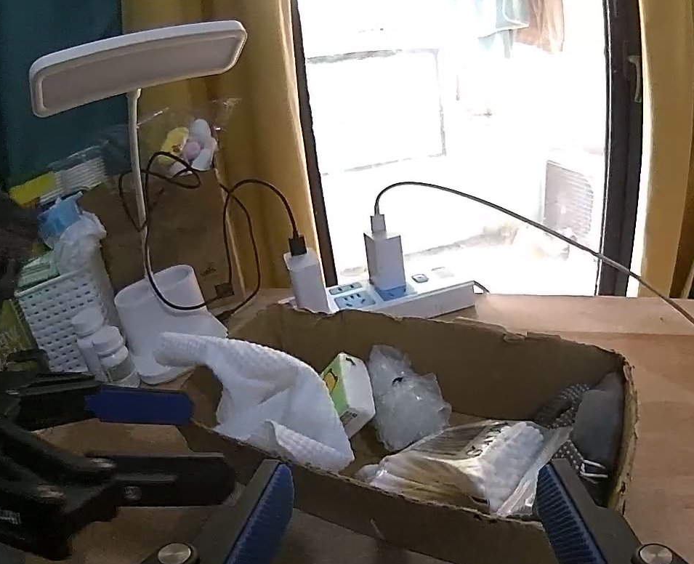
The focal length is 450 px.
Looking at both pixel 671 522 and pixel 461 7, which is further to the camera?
pixel 461 7

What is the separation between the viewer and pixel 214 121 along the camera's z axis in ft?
1.628

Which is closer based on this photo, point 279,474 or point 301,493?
point 279,474

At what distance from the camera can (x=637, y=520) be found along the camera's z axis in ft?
0.605

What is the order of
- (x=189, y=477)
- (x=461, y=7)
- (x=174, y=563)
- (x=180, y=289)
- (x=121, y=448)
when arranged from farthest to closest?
1. (x=461, y=7)
2. (x=180, y=289)
3. (x=121, y=448)
4. (x=189, y=477)
5. (x=174, y=563)

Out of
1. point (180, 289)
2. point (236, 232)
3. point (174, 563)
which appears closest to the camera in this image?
point (174, 563)

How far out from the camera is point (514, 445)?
7.34 inches

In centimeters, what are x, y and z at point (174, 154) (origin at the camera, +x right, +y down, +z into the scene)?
(-19.1, -14.3, 45.6)

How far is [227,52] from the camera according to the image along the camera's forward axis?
0.294 metres

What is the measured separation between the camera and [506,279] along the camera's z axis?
1924mm

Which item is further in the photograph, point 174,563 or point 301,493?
point 301,493

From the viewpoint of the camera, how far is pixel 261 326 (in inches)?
13.40

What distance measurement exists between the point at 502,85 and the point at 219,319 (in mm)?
1445

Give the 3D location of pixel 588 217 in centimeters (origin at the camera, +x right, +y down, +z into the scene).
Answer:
(89.3, -26.8, 149.9)

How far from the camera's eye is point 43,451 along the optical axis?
0.107 metres

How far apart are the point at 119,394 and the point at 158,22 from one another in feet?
1.622

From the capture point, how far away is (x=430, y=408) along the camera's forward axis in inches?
10.01

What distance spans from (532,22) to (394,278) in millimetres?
1383

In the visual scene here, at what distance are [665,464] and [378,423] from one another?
0.188 metres

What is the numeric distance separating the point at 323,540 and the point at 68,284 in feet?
1.172

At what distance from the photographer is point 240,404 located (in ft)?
0.802

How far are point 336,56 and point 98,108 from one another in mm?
1362

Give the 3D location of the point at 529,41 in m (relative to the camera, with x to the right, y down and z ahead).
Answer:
(0.599, -0.880, 1.334)
